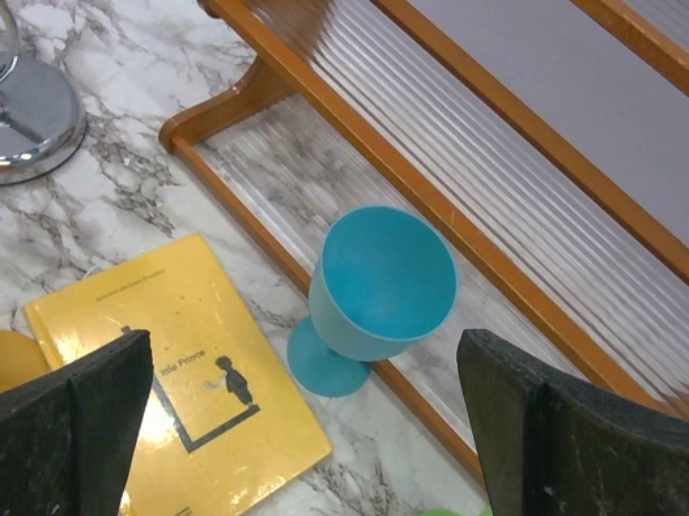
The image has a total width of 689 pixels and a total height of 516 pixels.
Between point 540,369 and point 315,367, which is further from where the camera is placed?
point 315,367

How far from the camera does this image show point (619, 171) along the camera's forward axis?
39.1cm

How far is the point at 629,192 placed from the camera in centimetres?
39.4

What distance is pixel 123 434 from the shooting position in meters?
0.12

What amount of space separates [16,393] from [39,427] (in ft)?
0.04

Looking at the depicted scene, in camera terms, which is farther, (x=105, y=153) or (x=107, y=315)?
(x=105, y=153)

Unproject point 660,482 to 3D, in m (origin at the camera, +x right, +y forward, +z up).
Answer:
(0.038, 0.062, -0.027)

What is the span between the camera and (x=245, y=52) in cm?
58.3

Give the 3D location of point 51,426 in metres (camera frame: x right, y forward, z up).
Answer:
(-0.053, 0.090, -0.030)

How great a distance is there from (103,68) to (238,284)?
27.6cm

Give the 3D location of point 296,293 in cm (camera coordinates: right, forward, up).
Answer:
(-4.3, 45.6, -3.1)

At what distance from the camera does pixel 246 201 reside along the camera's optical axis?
1.599ft

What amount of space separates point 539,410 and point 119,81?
54.0cm

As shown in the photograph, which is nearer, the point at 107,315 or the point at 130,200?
the point at 107,315

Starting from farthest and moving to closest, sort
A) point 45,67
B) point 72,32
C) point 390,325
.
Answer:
point 72,32
point 45,67
point 390,325

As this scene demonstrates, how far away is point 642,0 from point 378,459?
1.144ft

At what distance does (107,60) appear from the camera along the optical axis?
528mm

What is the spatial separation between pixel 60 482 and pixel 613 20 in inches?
10.69

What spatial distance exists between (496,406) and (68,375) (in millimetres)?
93

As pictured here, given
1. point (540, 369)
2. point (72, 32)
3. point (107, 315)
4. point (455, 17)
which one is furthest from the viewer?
point (72, 32)

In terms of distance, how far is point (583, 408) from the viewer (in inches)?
3.39

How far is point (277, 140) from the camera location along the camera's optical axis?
532mm

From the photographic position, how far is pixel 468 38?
16.66 inches
